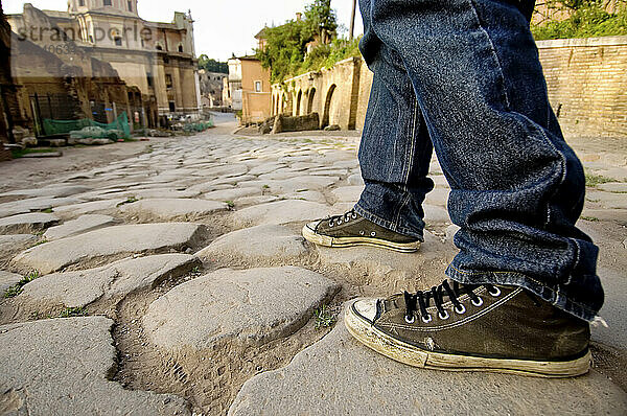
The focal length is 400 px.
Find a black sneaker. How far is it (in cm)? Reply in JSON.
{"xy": [474, 330], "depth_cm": 48.0}
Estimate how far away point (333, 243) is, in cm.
80.7
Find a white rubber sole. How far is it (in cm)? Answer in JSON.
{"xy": [457, 361], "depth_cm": 47.0}
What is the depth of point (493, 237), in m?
0.477
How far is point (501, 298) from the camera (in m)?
0.475
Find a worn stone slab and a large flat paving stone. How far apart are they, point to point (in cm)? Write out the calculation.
Worn stone slab: at (235, 306), depth ≈ 58.4 cm
Large flat paving stone: at (109, 244), depth ≈ 85.9 cm
Difference across the image ≈ 33.1 cm
Depth difference = 85.9 − 58.4 = 27.5 cm
Distance = √(difference across the image² + depth difference²) = √(33.1² + 27.5²) = 43.0 cm
